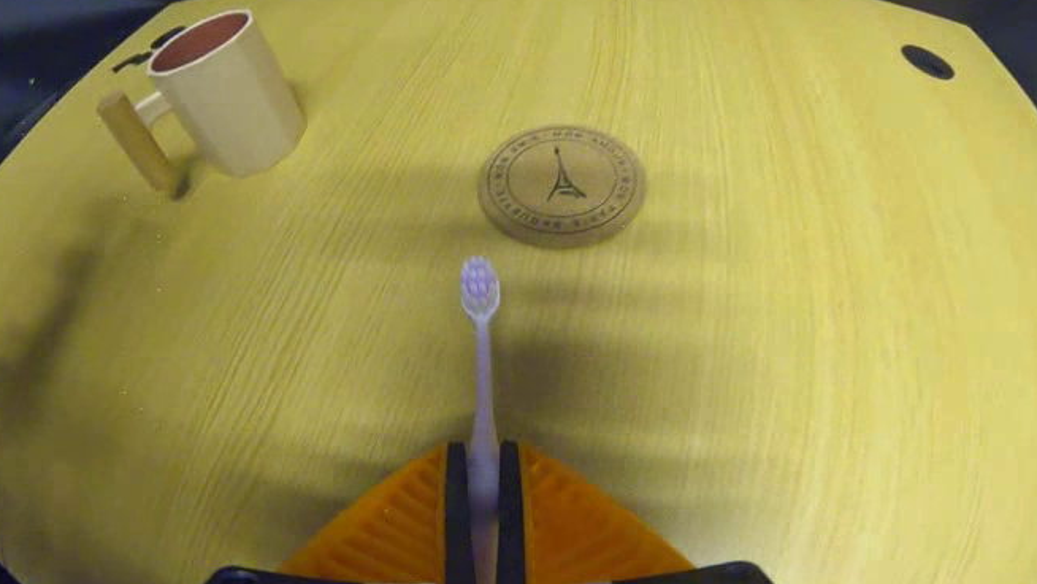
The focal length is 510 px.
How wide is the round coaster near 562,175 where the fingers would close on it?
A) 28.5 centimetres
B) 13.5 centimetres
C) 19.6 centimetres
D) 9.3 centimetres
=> D
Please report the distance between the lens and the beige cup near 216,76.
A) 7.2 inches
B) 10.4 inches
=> B
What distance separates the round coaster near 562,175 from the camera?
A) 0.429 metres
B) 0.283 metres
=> B
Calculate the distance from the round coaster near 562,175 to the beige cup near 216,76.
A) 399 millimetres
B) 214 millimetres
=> B
